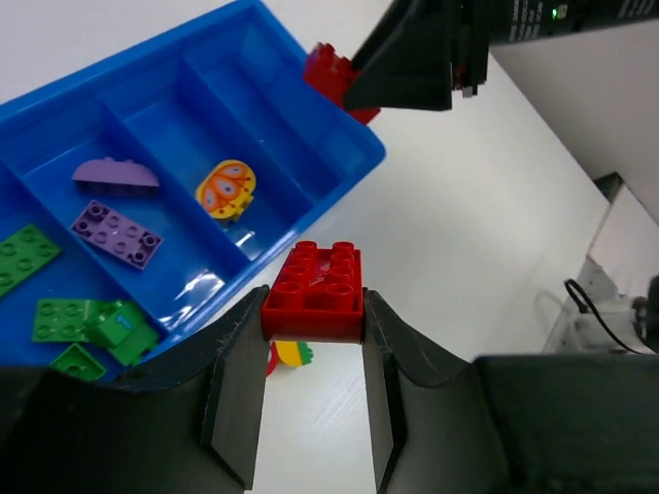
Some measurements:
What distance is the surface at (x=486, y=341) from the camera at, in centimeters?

49.3

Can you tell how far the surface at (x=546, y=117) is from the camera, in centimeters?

70.5

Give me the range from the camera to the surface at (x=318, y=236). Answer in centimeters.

43.3

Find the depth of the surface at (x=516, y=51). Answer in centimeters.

66.2

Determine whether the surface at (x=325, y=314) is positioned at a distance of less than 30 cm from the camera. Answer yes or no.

yes

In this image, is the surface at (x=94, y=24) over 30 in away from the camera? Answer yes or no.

no

